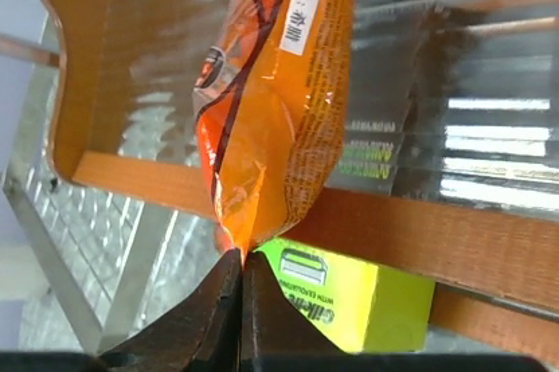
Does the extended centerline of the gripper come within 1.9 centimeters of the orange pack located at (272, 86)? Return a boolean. False
